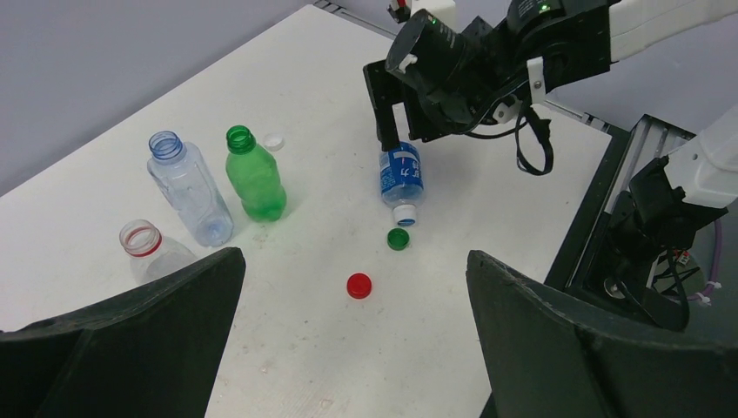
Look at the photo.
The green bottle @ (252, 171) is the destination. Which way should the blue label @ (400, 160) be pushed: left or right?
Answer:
left
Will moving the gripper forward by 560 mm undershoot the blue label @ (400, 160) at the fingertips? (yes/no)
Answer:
no
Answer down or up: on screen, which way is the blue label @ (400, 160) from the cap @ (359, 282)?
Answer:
up
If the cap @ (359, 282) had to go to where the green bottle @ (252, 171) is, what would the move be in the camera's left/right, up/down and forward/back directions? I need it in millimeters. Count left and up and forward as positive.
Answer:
+128, +139, -35
